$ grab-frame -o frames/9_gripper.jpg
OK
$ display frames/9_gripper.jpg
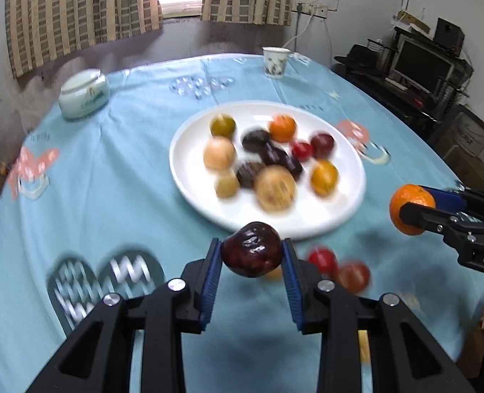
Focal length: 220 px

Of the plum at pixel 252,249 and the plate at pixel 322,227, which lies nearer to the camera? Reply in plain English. Looking at the plum at pixel 252,249 and the plate at pixel 322,227, the camera sits closer to the plum.
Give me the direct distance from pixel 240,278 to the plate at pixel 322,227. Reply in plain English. The actual distance between pixel 240,278 and the plate at pixel 322,227 is close to 3.6 inches.
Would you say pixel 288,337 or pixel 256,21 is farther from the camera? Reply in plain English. Between pixel 288,337 and pixel 256,21, the object deeper in the scene is pixel 256,21.
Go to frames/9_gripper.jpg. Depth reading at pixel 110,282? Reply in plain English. Seen from the camera, pixel 110,282 lies at a depth of 7.1 inches.
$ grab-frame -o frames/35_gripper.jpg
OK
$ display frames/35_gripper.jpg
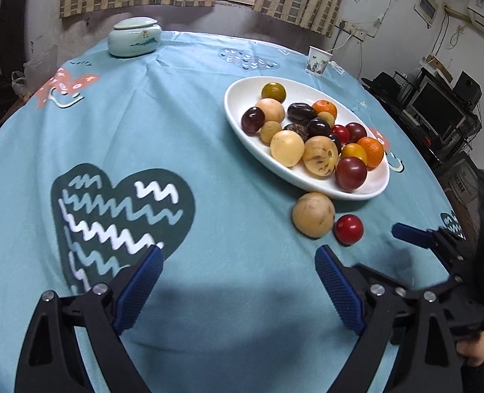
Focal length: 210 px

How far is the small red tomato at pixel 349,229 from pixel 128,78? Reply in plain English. Between the small red tomato at pixel 349,229 and pixel 128,78, the distance is 15.7 inches.
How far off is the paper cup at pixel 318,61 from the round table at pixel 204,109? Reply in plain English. distance from the round table at pixel 204,109 to the paper cup at pixel 318,61 is roughly 17.0 inches
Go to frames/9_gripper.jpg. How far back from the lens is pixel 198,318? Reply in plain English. From where the picture was taken, pixel 198,318 is about 2.5 inches away.
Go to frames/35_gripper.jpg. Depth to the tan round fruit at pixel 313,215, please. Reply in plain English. The depth of the tan round fruit at pixel 313,215 is 6.8 inches.
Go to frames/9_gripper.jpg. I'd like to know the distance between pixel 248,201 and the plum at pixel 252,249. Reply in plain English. Measured in 3D, the distance from pixel 248,201 to the plum at pixel 252,249 is 6.1 inches.
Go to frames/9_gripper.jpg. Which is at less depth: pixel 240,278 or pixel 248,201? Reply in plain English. When pixel 240,278 and pixel 248,201 are compared by distance to the camera, the closer is pixel 240,278.
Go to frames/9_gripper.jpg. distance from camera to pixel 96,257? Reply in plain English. Pixel 96,257 lies at roughly 7.7 inches from the camera.
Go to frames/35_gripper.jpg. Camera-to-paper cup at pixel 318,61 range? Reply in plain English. The paper cup at pixel 318,61 sits 18.6 inches from the camera.
